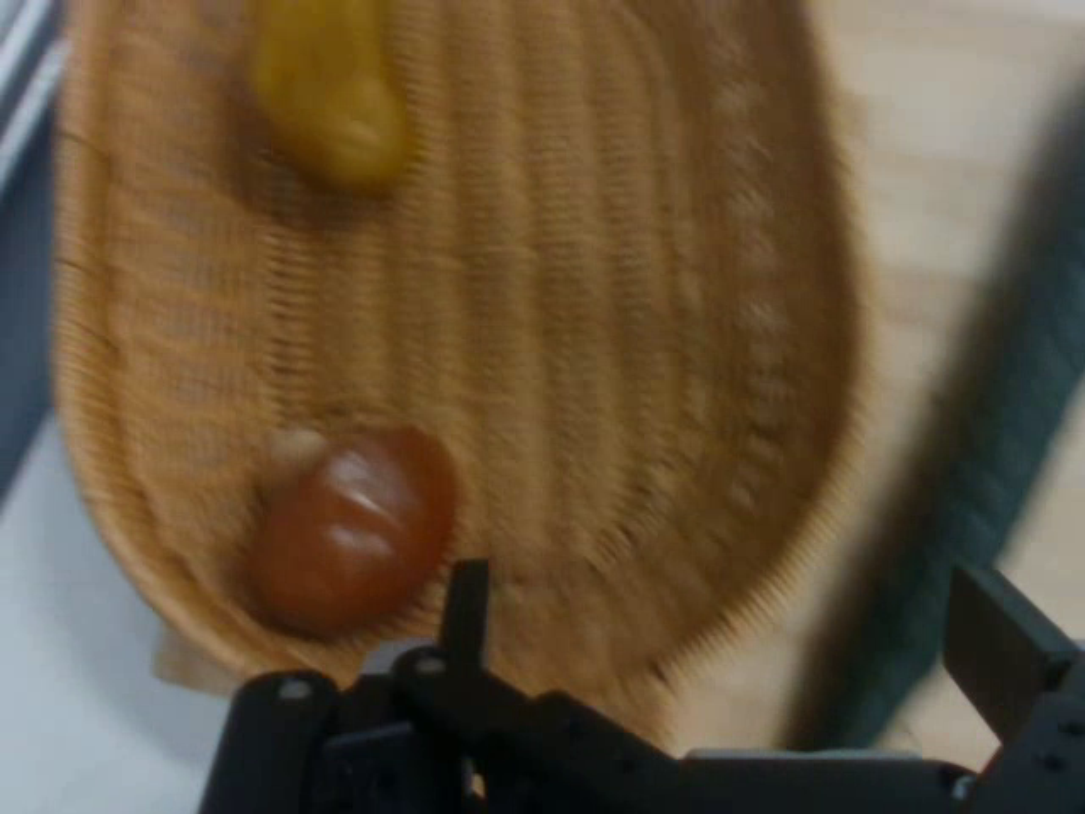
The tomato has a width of 5.9 centimeters.
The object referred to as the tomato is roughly 8.3 centimeters long.
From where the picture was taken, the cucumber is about 36.6 centimeters away.
